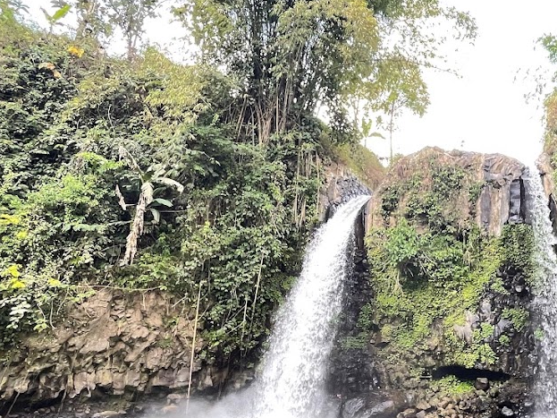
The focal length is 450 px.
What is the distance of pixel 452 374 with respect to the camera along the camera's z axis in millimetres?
9547

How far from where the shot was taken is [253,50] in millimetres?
13728

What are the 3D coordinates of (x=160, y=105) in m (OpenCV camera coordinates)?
(-2.69, -2.60, 13.00)

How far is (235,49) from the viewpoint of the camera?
1373cm

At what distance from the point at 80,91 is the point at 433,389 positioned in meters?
11.3

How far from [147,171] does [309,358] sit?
18.8 ft

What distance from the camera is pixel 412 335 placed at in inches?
405

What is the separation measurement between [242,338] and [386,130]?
37.3 feet

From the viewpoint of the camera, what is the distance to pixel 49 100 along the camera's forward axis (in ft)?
43.4

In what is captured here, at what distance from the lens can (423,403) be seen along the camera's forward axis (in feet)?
31.1

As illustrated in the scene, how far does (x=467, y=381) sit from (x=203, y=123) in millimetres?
9081

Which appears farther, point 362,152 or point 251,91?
point 362,152

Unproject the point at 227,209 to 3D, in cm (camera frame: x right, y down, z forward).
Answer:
(-100, 4, 1170)

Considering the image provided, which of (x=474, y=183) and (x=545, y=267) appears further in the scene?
(x=474, y=183)

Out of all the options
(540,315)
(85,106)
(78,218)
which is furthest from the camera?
(85,106)

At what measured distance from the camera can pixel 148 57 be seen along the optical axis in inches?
555

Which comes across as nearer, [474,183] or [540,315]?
[540,315]

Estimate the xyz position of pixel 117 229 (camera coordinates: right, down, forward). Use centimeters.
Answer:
(-329, 51, 1143)

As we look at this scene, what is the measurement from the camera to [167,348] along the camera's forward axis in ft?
34.7

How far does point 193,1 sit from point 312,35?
10.9ft

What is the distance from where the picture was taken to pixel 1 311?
10.1m

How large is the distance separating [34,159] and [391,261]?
8.68m

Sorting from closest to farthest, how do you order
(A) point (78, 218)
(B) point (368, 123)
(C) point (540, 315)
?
(C) point (540, 315), (A) point (78, 218), (B) point (368, 123)
